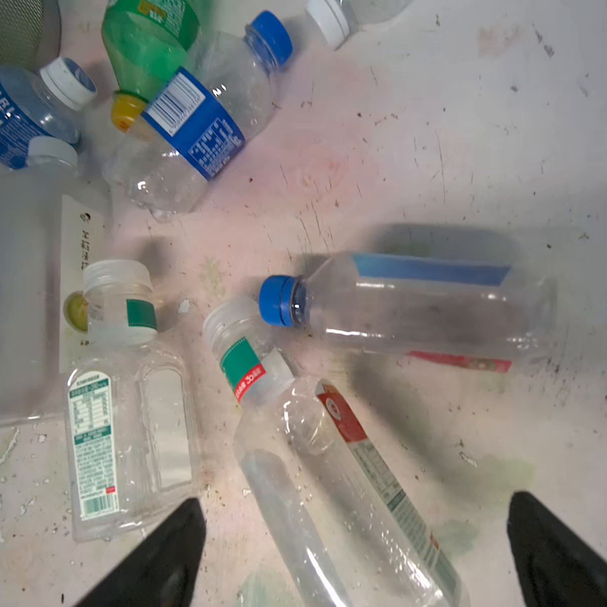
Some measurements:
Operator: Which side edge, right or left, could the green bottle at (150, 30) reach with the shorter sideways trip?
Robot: Left.
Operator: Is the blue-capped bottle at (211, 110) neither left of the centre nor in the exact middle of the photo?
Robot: No.
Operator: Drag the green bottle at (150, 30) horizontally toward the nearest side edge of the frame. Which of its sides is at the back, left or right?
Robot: Right.
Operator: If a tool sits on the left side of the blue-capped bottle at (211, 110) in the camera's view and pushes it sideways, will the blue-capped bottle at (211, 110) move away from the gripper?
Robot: No.
